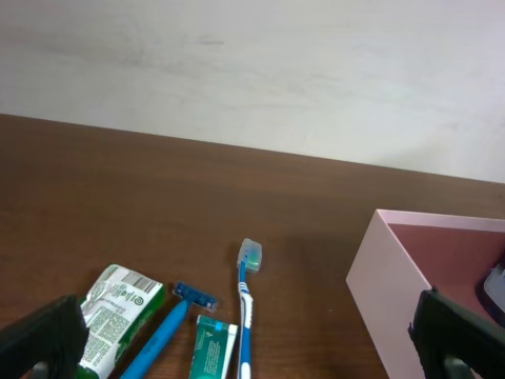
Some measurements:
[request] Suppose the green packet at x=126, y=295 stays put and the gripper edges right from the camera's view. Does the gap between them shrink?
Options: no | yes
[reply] no
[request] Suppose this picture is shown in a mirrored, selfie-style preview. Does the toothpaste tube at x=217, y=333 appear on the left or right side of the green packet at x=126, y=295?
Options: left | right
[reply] left
